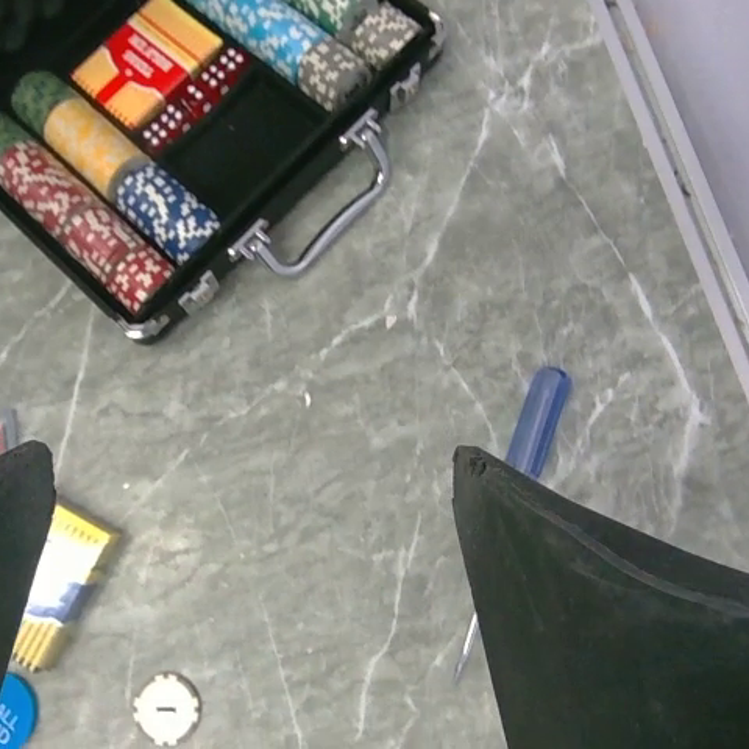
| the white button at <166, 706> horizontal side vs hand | left |
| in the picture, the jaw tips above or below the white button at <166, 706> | above |
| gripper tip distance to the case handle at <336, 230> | 32.8 centimeters |
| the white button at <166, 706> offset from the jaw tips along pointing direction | 2.5 centimeters |
